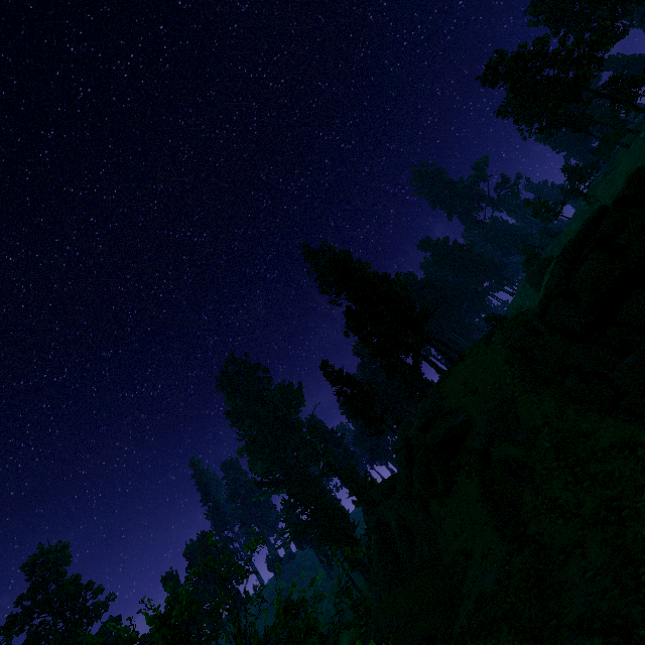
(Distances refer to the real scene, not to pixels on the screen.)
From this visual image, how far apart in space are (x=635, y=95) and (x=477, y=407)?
129 ft

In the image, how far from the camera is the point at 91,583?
71.1m

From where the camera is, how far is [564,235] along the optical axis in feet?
202

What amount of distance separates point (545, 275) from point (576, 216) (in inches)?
551

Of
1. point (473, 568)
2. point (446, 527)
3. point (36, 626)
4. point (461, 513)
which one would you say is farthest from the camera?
point (36, 626)

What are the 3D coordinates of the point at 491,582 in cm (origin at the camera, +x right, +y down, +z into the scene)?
(795, 1222, 1519)

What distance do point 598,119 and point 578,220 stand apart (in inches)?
1588

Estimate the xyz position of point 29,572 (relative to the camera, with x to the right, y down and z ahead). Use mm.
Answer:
(-62526, 53486, 68875)

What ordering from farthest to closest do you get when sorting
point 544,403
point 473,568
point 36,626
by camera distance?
point 36,626, point 473,568, point 544,403

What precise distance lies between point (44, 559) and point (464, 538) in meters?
95.9

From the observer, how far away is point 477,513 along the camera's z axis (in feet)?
58.8

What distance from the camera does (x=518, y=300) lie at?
73.7m

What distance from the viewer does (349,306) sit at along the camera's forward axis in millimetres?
43938

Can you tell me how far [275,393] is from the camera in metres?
71.0

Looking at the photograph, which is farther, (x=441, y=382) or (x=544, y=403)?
(x=441, y=382)

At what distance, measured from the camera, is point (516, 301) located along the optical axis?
75.0 m

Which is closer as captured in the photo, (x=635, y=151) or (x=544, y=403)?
(x=544, y=403)

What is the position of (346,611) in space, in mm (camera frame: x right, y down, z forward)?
(4980, 60713, 67812)

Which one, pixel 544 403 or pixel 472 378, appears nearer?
pixel 544 403

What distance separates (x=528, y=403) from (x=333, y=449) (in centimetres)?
5748

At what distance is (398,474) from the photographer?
3550 centimetres

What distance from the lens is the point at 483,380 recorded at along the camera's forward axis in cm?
1955

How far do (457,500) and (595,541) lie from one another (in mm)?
9296
